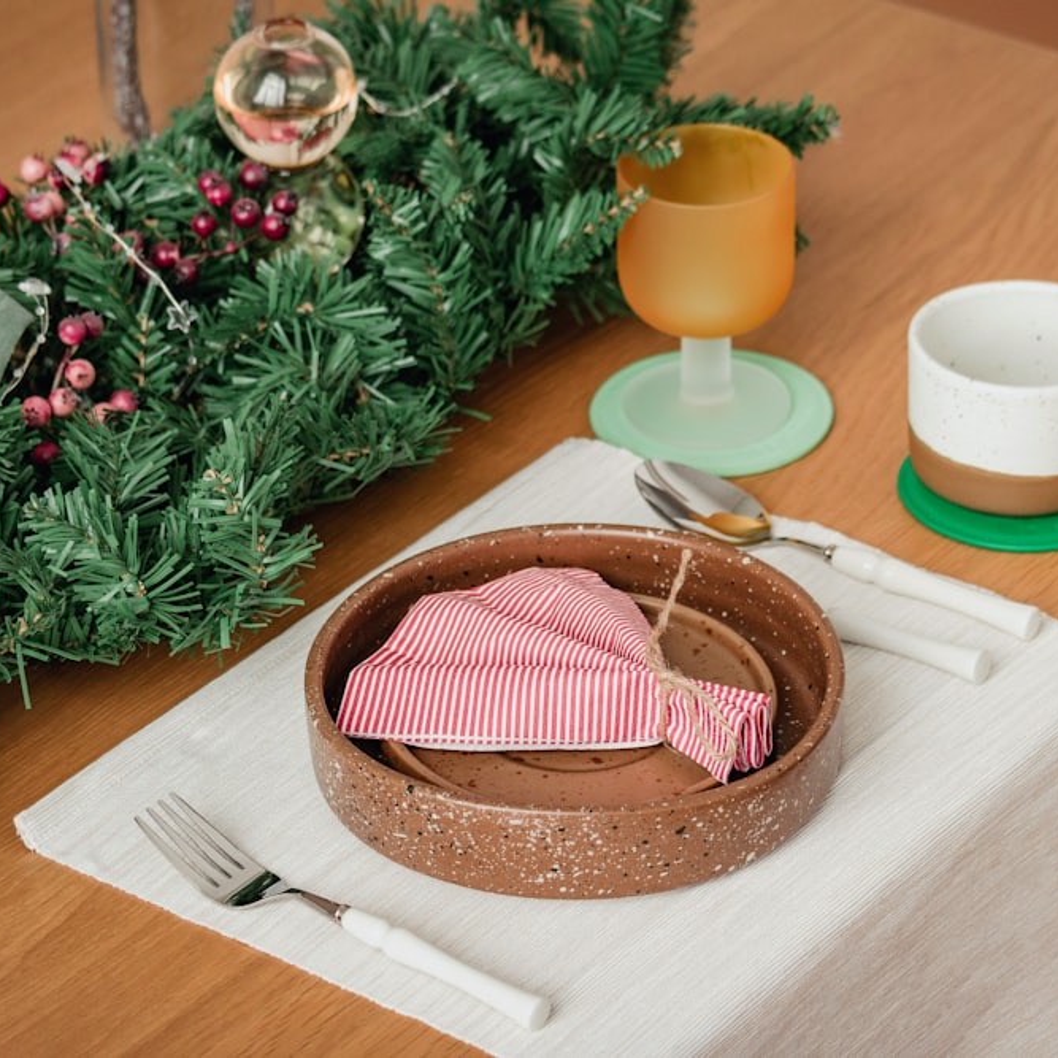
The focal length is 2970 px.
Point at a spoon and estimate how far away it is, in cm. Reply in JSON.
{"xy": [854, 562], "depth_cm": 129.5}
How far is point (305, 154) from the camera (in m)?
1.393
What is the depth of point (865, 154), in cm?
161.8
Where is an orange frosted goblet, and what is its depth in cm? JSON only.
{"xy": [711, 300], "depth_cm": 137.2}
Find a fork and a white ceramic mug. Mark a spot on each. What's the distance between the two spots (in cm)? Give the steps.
Fork: at (264, 885), depth: about 116.5 cm
White ceramic mug: at (1036, 394), depth: about 128.2 cm
Difference in the image plane: about 38.1 cm
Depth difference = 128.2 - 116.5 = 11.7 cm
Total distance = sqrt(difference in the image plane^2 + depth difference^2) = sqrt(38.1^2 + 11.7^2) = 39.9 cm
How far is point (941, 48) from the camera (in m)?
1.732
